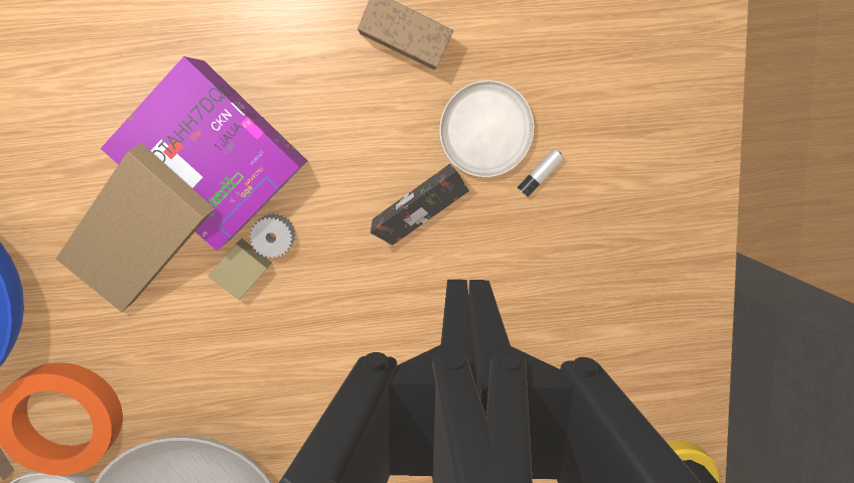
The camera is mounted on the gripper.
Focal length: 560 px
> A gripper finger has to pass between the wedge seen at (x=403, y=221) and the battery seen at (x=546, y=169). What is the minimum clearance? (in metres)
0.046
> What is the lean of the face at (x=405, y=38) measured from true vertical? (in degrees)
90
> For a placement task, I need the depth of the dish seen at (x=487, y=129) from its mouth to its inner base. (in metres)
0.010
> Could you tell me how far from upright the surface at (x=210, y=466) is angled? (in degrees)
89
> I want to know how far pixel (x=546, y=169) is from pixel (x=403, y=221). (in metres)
0.143
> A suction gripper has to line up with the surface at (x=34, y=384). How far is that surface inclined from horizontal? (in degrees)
0
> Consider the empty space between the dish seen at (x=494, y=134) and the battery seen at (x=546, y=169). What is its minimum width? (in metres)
0.017
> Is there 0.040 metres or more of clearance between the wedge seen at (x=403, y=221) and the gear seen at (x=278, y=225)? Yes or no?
yes
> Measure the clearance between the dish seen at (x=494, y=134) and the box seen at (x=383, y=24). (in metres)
0.028
